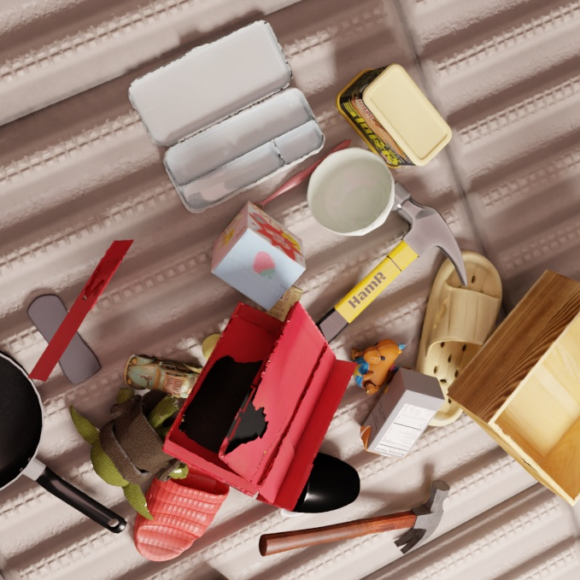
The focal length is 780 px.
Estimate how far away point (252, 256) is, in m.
0.960
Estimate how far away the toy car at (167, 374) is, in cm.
103.6
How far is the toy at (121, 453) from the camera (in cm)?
100.8
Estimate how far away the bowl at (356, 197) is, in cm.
103.4
